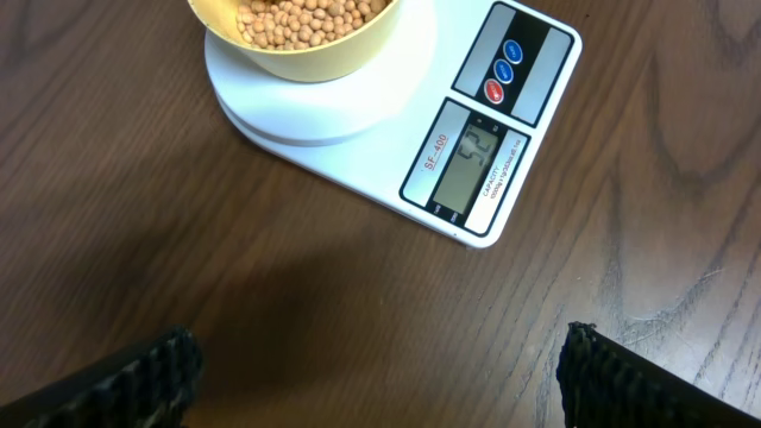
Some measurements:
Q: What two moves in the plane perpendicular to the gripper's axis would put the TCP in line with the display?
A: Right 5.5 cm, up 0.9 cm
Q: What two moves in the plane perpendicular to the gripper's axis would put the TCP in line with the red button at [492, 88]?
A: Right 6.6 cm, up 3.9 cm
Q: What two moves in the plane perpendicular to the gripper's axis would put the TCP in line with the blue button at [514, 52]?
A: Right 8.0 cm, up 5.8 cm
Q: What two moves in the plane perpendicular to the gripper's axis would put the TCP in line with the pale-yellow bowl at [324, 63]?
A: Left 2.9 cm, up 5.6 cm
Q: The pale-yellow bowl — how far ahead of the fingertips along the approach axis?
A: About 13.3 cm
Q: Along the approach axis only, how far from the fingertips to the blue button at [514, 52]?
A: About 18.3 cm
